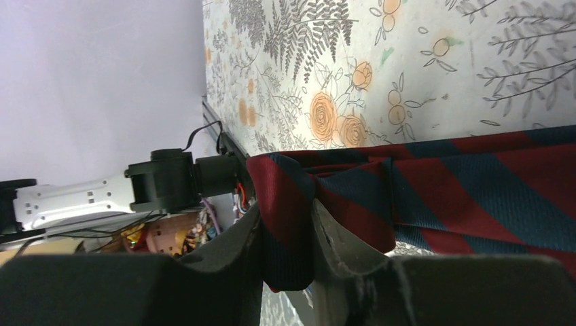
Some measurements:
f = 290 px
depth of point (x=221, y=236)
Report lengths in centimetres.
9.2 centimetres
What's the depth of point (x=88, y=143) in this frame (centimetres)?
63.0 centimetres
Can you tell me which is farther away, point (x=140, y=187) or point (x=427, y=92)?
point (x=140, y=187)
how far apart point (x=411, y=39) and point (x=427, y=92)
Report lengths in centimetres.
2.9 centimetres
